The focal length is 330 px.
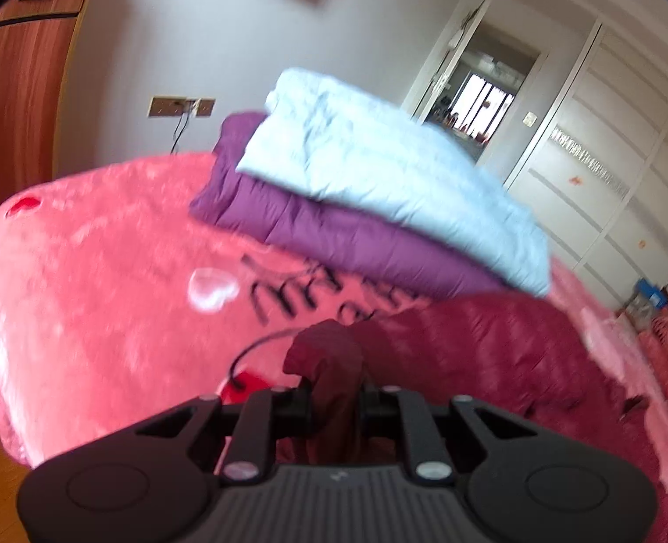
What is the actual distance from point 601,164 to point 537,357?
2.42 metres

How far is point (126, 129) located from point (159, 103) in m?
0.17

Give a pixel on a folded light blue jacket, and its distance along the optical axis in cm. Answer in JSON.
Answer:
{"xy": [384, 175], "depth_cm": 32.1}

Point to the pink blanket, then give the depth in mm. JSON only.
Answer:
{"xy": [99, 298], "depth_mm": 207}

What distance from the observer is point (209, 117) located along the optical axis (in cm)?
137.3

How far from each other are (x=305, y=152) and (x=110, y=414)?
0.27 metres

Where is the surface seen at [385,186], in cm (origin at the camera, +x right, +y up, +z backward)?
(5.1, 8.5, -31.6)

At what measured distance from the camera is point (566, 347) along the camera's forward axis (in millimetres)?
288

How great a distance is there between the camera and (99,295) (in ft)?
0.69

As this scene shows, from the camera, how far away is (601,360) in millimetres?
546

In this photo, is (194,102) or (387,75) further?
(387,75)

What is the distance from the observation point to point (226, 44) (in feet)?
3.77

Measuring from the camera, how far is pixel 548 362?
274 millimetres

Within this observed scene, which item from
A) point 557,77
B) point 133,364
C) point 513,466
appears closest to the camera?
point 513,466

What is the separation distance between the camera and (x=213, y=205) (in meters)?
0.32

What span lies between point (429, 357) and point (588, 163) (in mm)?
2493

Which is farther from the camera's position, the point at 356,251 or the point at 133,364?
the point at 356,251

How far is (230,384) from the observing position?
0.675ft

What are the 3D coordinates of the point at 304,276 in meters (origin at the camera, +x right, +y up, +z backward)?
(-0.030, -0.005, -0.336)
